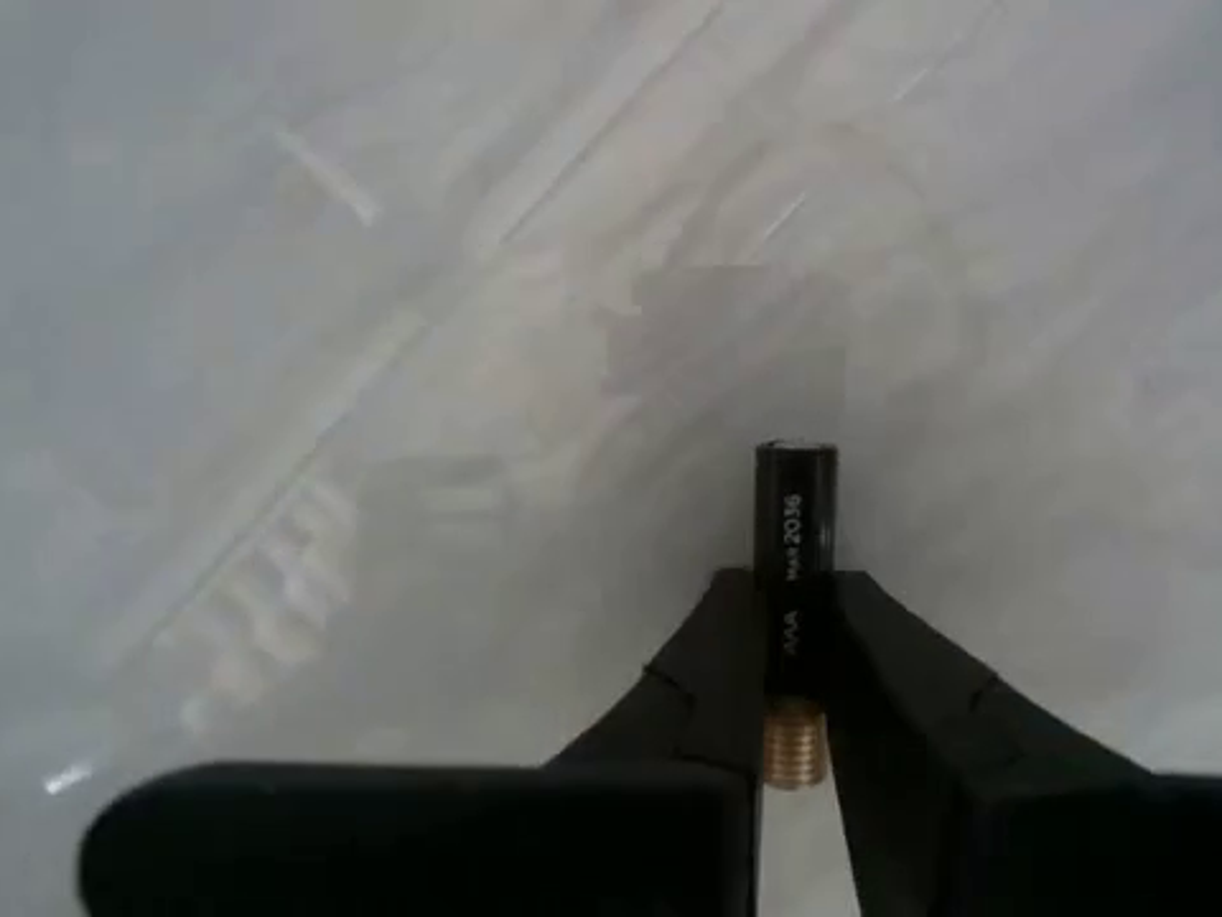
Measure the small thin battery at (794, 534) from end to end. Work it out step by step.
True size ≈ 2.9 cm
Opposite edges: (789, 695), (797, 441)
Size in pixels = √((797 - 789)² + (695 - 441)²) = 254 px
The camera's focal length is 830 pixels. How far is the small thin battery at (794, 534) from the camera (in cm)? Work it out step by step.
Depth = focal length × true size / size in pixels = 830 × 2.9 / 254 = 9.5 cm
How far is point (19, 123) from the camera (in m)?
0.095
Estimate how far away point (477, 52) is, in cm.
9.0
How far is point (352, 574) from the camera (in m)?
0.100
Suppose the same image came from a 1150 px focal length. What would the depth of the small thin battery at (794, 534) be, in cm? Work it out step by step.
Depth = focal length × true size / size in pixels = 1150 × 2.9 / 254 = 13.1 cm
